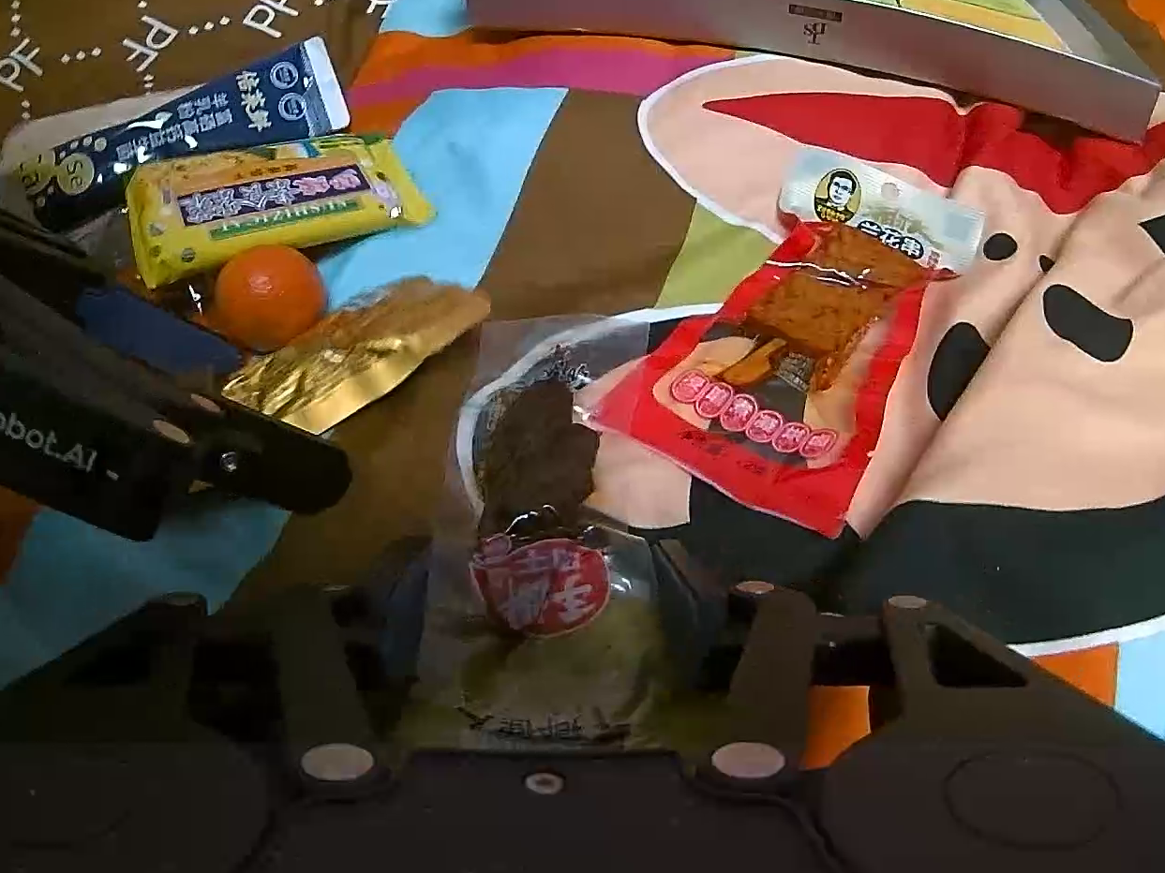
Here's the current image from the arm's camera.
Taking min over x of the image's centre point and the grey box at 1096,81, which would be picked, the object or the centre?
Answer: The centre
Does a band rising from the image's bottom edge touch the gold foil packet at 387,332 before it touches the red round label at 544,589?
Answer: No
